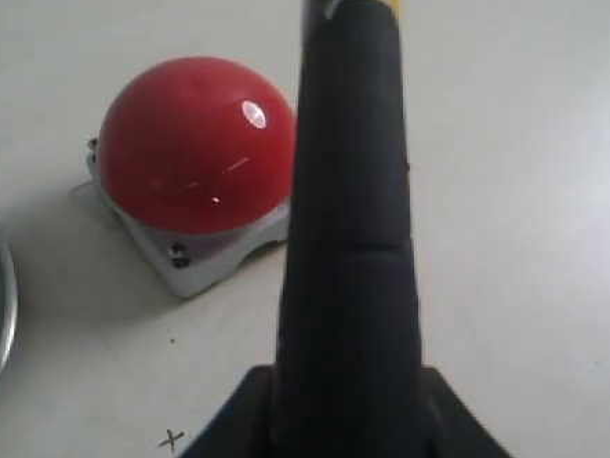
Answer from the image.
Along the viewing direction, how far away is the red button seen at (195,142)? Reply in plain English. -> 285 mm.
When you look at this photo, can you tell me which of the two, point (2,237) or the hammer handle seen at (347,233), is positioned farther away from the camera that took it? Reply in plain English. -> Point (2,237), by depth.
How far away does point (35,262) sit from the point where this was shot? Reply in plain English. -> Point (35,262) sits about 324 mm away.
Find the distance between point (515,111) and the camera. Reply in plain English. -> It's roughly 410 mm from the lens.
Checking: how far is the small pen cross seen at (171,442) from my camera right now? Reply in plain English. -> Close to 282 mm.
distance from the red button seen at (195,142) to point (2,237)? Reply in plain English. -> Estimated: 100 mm.
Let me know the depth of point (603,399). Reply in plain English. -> Depth: 307 mm.
